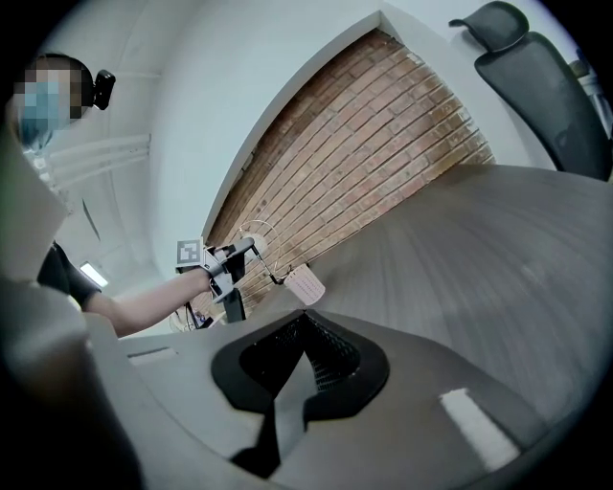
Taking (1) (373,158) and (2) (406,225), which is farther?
(1) (373,158)

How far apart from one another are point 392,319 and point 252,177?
2.903ft

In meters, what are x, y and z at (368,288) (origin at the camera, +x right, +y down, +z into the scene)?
(0.132, 0.105, 0.292)

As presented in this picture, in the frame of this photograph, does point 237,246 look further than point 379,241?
No

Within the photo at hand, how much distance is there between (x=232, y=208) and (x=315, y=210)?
0.614 metres

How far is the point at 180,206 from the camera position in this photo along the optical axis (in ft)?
3.309

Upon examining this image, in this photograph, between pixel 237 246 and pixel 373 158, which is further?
pixel 373 158

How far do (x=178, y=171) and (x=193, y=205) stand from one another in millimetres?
322

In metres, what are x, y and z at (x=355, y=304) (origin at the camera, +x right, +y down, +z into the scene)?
(0.100, 0.134, 0.277)

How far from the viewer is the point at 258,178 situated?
762 millimetres

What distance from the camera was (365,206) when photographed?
0.611 m

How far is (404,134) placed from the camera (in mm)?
427

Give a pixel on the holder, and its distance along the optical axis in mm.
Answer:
(304, 286), 396 mm

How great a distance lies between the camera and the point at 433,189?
0.404 meters

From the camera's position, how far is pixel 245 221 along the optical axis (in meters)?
0.940

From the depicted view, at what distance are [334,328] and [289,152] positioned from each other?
2.439 feet

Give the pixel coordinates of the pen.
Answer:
[274, 278]

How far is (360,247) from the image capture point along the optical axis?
49.9 cm

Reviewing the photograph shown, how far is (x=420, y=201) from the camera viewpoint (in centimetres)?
41.4
